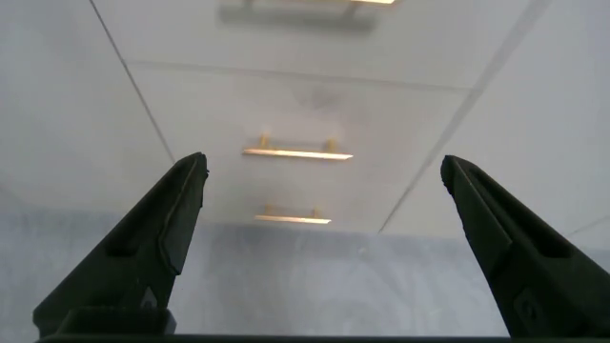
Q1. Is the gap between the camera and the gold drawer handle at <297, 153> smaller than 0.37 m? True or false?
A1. False.

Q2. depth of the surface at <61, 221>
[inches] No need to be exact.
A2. 34 in.

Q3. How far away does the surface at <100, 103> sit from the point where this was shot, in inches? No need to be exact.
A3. 18 in.

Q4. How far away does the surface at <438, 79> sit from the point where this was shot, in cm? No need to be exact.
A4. 41 cm.

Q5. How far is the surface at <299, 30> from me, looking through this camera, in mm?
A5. 352 mm.

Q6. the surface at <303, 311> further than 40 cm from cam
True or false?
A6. True.

